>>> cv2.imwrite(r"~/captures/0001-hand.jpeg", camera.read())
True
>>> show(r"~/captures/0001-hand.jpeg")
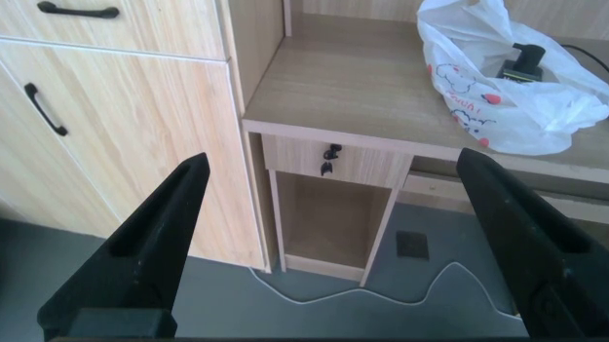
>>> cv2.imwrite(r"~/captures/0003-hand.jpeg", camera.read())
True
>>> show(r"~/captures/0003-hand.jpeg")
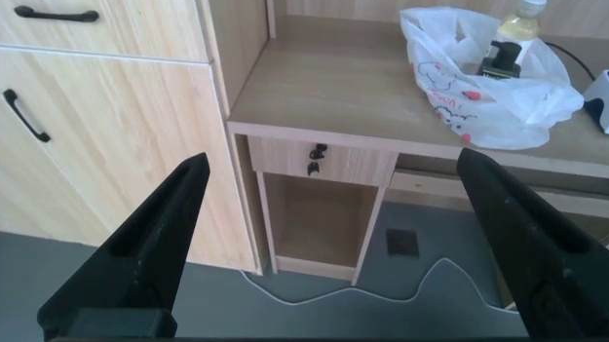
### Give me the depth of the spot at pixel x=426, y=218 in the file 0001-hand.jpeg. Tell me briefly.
That's 1173 mm.

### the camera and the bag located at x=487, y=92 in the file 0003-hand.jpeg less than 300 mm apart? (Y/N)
N

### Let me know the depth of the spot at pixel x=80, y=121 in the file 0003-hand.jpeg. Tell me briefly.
Somewhere near 610 mm.

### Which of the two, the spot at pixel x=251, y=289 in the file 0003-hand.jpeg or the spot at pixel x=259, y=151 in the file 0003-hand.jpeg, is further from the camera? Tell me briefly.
My answer is the spot at pixel x=251, y=289 in the file 0003-hand.jpeg.

